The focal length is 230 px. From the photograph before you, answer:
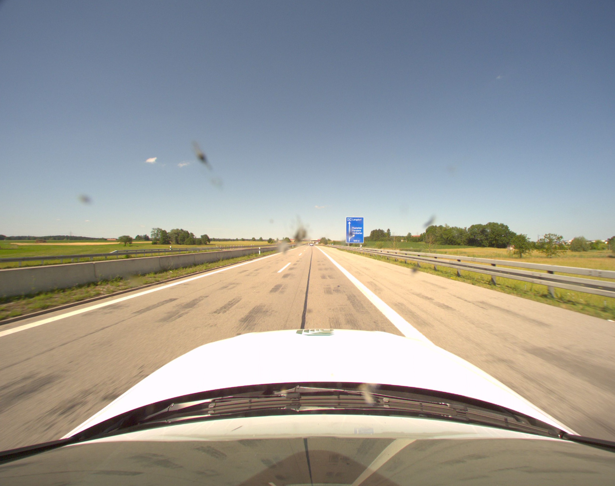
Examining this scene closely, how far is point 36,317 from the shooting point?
5.39 m

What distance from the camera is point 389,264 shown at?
1627 centimetres

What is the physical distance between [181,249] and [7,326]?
3557cm

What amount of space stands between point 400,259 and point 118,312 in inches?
736

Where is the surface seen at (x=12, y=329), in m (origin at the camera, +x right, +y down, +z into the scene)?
(-5.63, 1.63, 4.33)

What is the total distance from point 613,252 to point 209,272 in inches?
4588

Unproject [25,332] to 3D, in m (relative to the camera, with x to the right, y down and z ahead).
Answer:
(-5.30, 1.66, 4.26)

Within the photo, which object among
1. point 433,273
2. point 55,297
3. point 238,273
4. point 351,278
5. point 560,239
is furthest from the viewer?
point 560,239

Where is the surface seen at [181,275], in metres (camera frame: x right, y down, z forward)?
(-6.59, 1.70, 11.64)

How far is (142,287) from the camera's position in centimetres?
880

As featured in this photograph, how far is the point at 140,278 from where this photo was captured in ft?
32.3

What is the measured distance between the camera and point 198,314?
5.18m

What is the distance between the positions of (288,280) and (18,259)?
815 inches

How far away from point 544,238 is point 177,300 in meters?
96.2

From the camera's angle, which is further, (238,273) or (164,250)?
(164,250)

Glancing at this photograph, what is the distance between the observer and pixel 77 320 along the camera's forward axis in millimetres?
4837

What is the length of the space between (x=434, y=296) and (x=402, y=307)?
167 cm

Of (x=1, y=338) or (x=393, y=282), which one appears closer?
(x=1, y=338)

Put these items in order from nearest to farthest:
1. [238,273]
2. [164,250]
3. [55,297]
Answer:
[55,297] < [238,273] < [164,250]

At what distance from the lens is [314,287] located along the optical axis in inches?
327

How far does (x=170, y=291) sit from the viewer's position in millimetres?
7968

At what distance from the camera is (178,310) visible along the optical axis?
562cm

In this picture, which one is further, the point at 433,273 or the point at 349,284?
the point at 433,273
